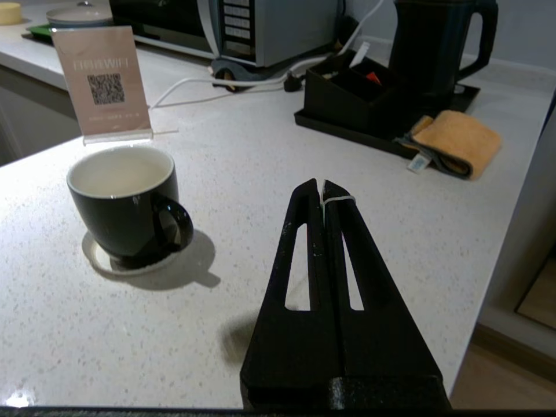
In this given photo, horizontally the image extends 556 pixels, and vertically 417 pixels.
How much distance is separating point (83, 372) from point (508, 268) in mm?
1107

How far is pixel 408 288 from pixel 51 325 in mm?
325

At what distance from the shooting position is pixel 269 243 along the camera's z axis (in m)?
0.408

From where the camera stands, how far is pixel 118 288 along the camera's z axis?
0.355 meters

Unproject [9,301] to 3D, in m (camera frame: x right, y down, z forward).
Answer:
(-0.242, 0.084, 0.339)

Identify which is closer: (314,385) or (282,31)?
(314,385)

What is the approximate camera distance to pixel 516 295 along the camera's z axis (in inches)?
42.20

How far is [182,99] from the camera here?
2.366 feet

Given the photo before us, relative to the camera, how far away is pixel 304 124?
630 mm

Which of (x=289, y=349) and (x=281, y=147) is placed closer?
(x=289, y=349)

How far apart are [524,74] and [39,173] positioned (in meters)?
0.949

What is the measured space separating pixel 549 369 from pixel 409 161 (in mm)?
1053

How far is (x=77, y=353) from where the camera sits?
0.301 m

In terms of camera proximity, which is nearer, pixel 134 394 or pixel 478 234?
pixel 134 394

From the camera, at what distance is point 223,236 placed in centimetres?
41.7

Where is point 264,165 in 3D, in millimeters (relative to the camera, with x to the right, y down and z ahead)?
(-18, -60, 534)

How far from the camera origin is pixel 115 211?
1.037 ft
